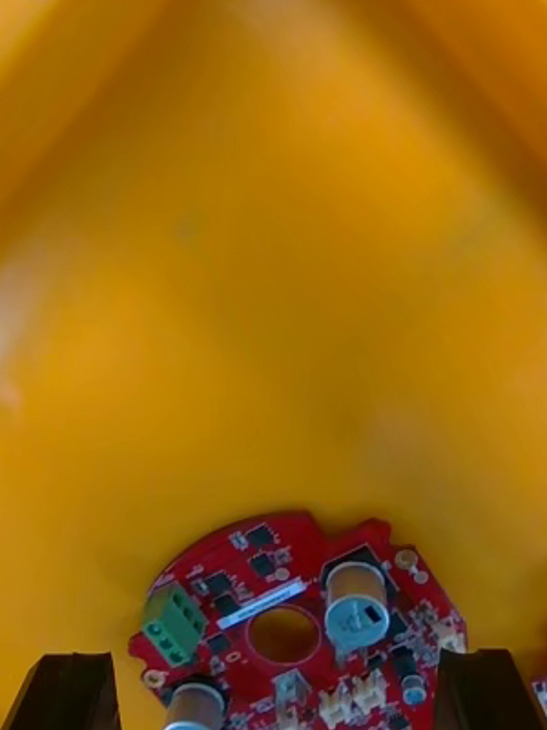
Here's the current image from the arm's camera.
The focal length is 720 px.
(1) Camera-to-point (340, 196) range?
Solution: 15.3 cm
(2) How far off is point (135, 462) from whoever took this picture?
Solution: 18.6 cm
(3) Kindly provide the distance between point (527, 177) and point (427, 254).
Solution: 2.7 cm
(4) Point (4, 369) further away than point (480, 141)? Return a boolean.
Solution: true
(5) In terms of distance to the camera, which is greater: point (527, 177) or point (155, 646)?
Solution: point (155, 646)
